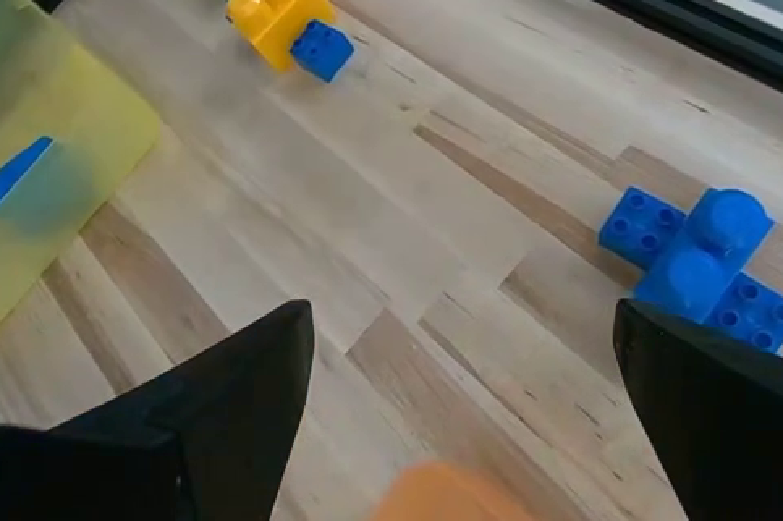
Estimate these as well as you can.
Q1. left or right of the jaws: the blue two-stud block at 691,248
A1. right

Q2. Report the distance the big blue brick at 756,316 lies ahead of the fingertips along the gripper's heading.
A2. 11.8 centimeters

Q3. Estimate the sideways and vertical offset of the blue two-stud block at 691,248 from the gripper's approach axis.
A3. right 10.9 centimeters, down 3.2 centimeters

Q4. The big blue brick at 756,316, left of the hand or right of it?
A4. right

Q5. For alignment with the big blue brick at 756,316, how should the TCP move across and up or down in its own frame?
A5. right 14.6 centimeters, down 6.6 centimeters

